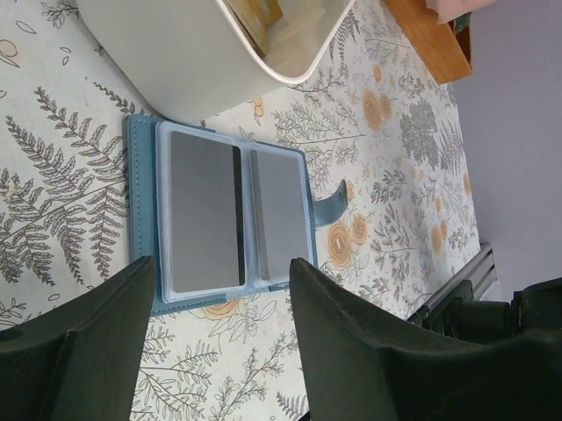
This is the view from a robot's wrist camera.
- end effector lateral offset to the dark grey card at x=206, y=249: Left by 10 mm.
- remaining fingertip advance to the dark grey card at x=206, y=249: 39 mm.
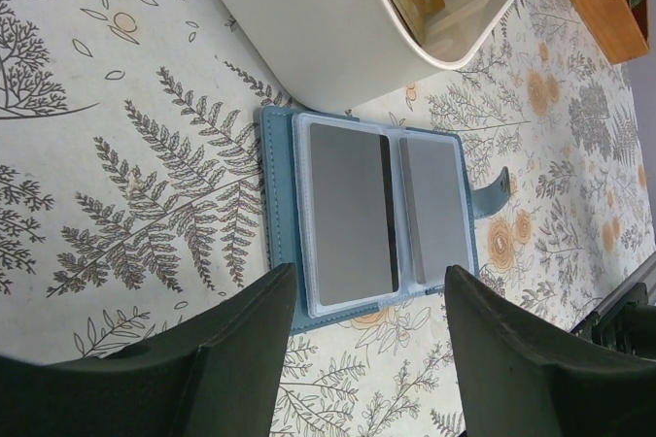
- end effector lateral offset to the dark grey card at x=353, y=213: Left by 10 mm.
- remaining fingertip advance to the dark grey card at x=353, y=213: 55 mm.
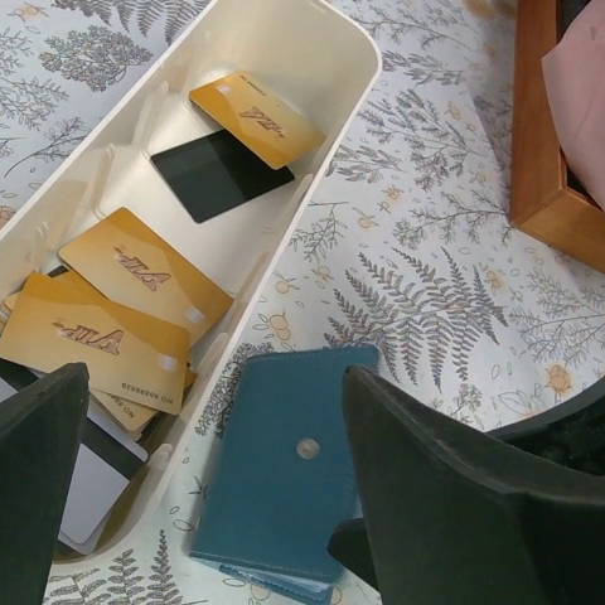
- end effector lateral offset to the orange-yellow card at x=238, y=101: Right by 11 mm.
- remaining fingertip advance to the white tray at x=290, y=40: 280 mm.
